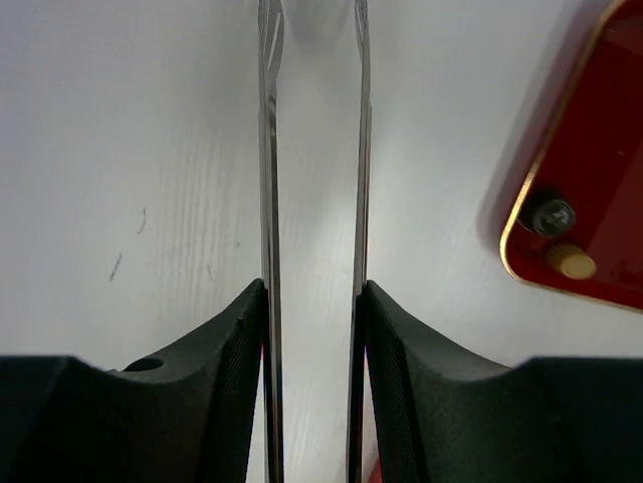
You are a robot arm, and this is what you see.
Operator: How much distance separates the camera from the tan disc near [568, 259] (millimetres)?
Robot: 240
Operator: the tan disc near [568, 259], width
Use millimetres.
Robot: 19
